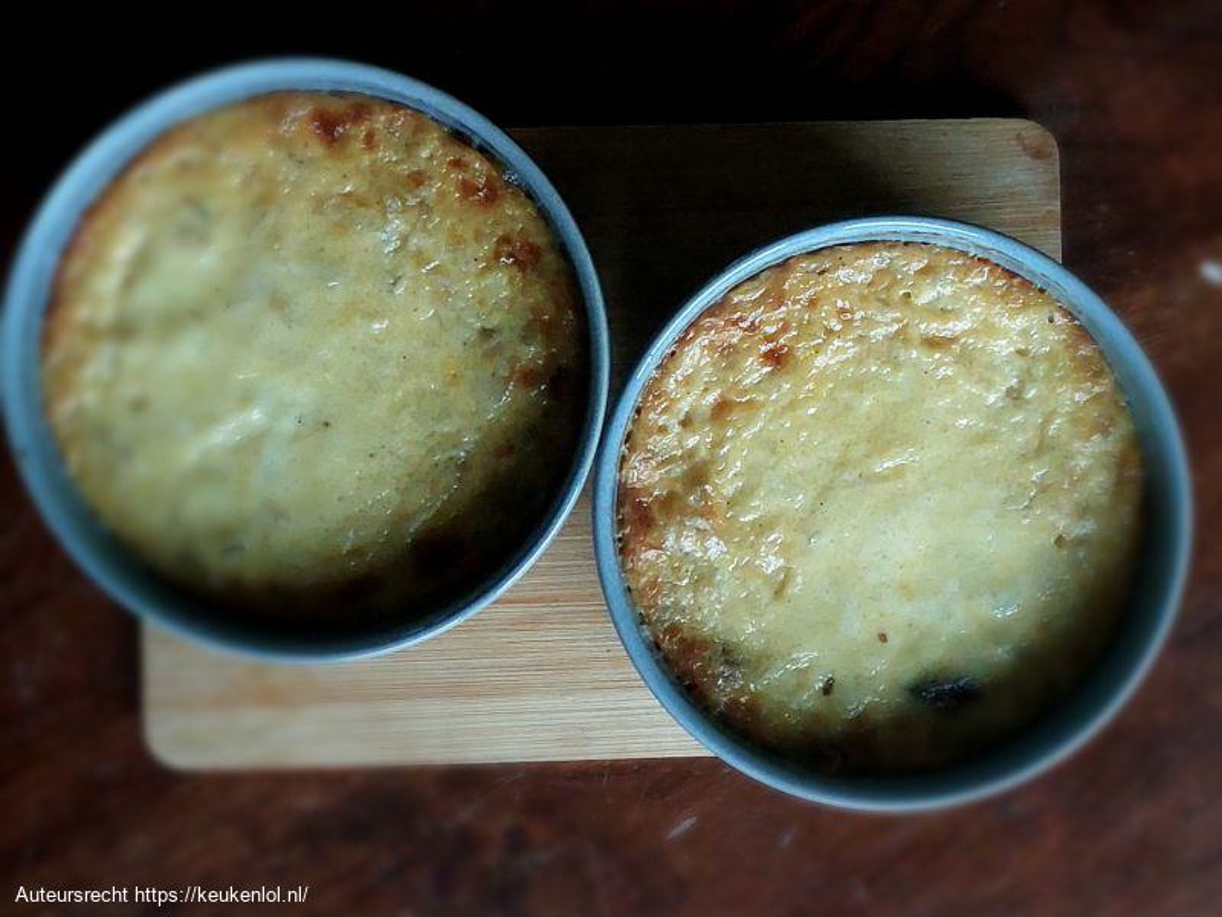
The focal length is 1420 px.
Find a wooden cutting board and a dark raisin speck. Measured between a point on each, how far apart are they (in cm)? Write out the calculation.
Wooden cutting board: at (562, 609), depth ≈ 40.9 cm
Dark raisin speck: at (946, 693), depth ≈ 37.6 cm
Difference across the image ≈ 10.4 cm
Depth difference = 40.9 - 37.6 = 3.3 cm
Total distance = sqrt(difference across the image^2 + depth difference^2) = sqrt(10.4^2 + 3.3^2) = 10.9 cm
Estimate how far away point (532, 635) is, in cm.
40.9
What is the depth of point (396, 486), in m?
0.362
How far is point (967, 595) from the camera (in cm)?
37.4
